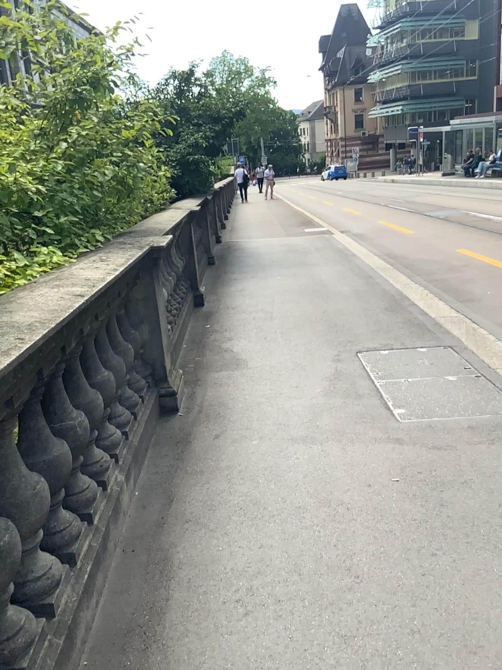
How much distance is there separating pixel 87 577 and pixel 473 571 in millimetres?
1325

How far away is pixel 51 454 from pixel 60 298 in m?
0.49

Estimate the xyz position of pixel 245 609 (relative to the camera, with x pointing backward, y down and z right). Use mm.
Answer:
(-2113, 912, -16)

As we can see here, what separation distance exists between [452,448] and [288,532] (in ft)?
3.38

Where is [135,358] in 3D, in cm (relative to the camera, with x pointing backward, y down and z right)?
(-360, 13, -65)

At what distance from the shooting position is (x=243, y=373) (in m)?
4.35

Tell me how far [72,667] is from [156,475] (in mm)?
1292

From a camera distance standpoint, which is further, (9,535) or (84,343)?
(84,343)

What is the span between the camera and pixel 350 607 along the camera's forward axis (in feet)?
6.87

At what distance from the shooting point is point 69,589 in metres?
1.95

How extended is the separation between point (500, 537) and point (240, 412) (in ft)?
5.61

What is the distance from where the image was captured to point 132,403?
3.41 m

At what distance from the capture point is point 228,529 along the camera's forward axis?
8.53ft

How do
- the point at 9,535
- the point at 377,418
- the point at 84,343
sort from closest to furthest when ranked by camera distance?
1. the point at 9,535
2. the point at 84,343
3. the point at 377,418

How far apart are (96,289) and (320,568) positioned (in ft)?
4.16

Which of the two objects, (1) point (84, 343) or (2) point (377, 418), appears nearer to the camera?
(1) point (84, 343)

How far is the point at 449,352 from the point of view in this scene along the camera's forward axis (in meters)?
4.61

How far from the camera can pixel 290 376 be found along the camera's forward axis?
424cm

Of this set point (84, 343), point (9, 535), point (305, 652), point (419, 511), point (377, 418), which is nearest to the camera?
point (9, 535)

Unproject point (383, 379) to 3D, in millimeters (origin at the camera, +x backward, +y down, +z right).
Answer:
(-4060, 283, 846)

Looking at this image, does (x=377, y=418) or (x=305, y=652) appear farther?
(x=377, y=418)

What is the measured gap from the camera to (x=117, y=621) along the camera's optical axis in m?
2.10

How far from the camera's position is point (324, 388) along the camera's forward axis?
13.2ft
